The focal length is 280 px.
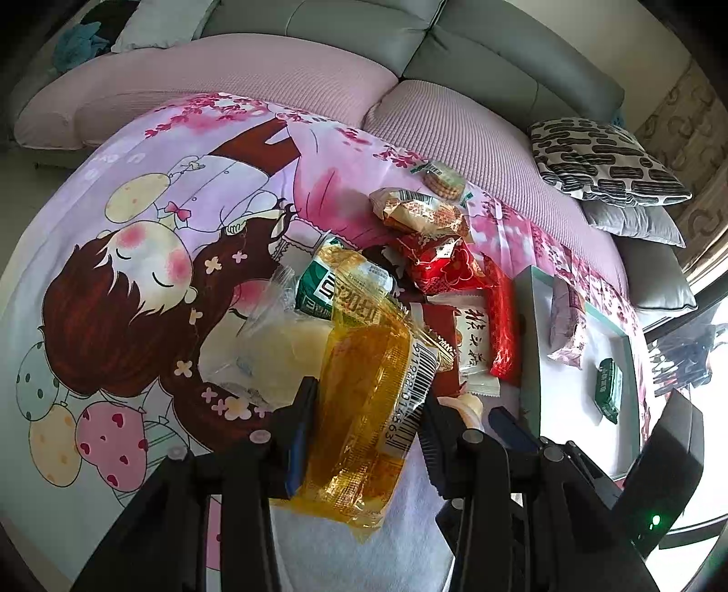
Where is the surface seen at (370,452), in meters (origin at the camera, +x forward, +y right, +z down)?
(0.091, 0.003, 0.050)

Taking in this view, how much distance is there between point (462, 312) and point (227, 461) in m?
0.194

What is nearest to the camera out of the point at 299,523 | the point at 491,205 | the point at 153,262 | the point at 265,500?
the point at 265,500

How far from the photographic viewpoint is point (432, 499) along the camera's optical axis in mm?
162

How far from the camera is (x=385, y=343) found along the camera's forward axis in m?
0.099

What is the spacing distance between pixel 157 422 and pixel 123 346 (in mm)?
57

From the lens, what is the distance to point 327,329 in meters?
0.149

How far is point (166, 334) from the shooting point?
0.500 ft

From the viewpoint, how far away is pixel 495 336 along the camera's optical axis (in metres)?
0.207

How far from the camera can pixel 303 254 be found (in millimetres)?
209

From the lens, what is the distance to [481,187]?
0.373 m

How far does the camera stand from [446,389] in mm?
167

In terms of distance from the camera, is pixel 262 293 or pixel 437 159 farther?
pixel 437 159

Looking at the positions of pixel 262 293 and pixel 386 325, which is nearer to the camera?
pixel 386 325

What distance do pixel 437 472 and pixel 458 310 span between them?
0.518 ft

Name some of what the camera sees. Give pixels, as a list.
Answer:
- yellow see-through snack packet (364, 378)

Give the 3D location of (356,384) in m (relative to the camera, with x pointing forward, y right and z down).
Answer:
(0.095, -0.002, 0.024)

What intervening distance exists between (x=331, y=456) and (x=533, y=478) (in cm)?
6.8
